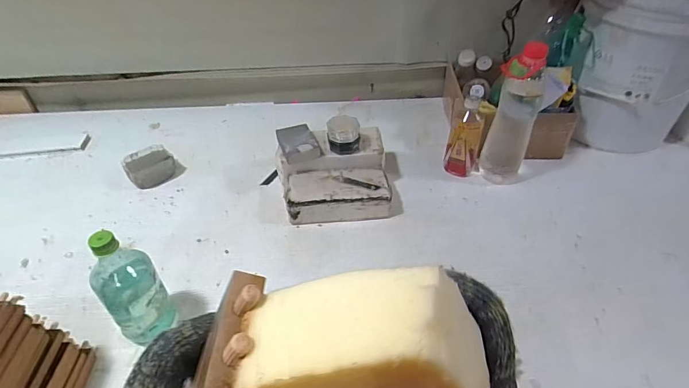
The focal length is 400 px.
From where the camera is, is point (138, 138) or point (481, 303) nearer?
point (481, 303)

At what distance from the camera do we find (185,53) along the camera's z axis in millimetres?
1166

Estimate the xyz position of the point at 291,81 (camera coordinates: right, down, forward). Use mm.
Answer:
(-157, -338, 1211)

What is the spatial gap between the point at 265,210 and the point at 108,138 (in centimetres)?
54.4

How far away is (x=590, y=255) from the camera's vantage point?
2.515ft

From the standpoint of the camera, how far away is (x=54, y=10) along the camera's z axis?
1.069 meters

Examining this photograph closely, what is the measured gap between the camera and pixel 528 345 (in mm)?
609

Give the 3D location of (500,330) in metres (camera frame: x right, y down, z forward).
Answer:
(0.065, 0.057, 0.170)

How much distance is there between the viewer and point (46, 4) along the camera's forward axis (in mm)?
1058

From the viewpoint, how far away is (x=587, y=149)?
100.4cm

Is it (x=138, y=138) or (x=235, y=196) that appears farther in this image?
(x=138, y=138)

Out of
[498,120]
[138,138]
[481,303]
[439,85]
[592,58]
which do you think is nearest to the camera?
[481,303]

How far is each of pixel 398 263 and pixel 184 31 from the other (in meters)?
0.889

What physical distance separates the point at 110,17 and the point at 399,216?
95.6 cm

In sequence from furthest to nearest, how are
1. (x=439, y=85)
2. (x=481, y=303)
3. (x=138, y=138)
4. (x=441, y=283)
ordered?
(x=439, y=85), (x=138, y=138), (x=481, y=303), (x=441, y=283)

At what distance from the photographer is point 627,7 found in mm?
831

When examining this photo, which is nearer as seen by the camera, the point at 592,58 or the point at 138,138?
the point at 592,58

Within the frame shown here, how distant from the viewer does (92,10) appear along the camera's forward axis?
1088 millimetres

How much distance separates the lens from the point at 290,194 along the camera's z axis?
2.625ft

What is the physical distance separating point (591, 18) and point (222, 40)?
0.929 metres

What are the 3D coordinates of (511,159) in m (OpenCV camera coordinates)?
(0.357, -0.073, 0.861)

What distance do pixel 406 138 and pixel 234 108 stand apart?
524 millimetres

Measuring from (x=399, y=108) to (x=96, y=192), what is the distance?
31.36 inches
